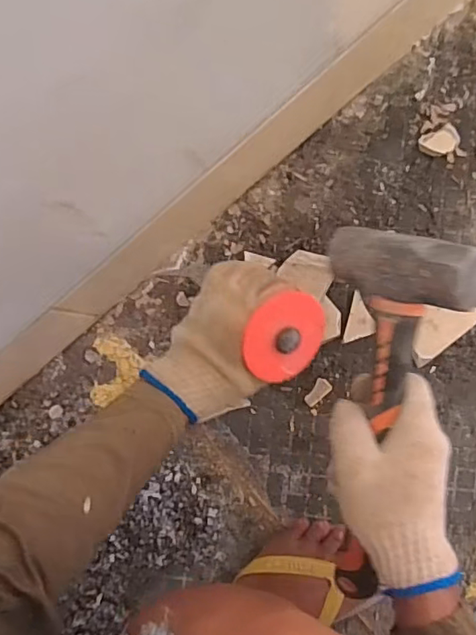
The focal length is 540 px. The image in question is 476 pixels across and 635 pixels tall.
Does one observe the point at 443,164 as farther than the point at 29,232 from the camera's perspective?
Yes

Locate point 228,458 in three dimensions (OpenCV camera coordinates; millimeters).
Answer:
(-9, 156, 578)

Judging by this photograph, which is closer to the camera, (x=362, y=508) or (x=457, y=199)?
(x=362, y=508)

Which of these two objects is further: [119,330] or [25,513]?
[119,330]

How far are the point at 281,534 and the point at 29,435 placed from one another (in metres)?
0.299

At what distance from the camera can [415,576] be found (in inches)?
12.40

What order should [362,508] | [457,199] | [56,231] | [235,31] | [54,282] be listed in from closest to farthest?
1. [362,508]
2. [235,31]
3. [56,231]
4. [54,282]
5. [457,199]

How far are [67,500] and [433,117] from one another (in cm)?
50.4

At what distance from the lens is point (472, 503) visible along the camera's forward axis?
52.9 centimetres

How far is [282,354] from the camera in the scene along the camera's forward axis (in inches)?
17.19

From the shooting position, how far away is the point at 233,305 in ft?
1.411

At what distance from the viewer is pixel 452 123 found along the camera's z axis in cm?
56.7

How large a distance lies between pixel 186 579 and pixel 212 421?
0.587 ft

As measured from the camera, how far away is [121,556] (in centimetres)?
59.2

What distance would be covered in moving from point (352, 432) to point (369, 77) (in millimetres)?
393

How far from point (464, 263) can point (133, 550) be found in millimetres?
482

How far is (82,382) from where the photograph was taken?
2.019 feet

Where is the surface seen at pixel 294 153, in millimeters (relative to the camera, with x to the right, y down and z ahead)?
(64, -169, 594)

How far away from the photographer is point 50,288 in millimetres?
476

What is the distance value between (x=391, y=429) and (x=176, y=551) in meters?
0.343

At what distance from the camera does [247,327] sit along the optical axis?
414 mm

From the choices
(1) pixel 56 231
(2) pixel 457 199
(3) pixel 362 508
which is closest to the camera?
(3) pixel 362 508

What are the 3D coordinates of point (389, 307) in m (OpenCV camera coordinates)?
(0.098, -0.006, 0.339)
